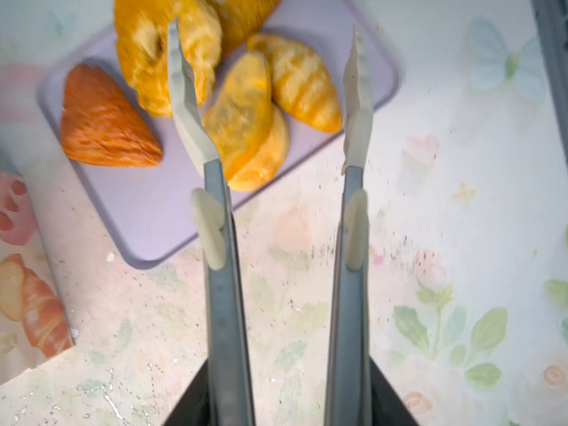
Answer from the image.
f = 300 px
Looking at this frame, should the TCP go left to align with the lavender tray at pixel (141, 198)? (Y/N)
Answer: Y
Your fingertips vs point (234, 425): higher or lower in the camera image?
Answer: higher
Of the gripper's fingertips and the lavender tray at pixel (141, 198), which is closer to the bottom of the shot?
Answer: the gripper's fingertips
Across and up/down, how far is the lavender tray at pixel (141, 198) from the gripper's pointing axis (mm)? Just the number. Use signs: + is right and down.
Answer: (-168, 71)
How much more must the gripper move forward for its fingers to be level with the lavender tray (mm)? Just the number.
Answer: 259
